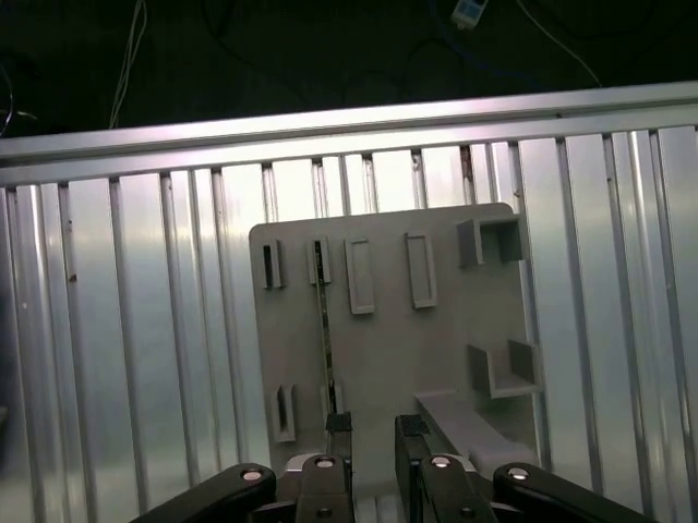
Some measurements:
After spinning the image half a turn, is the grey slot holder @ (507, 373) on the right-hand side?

No.

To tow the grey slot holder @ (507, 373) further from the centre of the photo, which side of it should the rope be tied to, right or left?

Right.

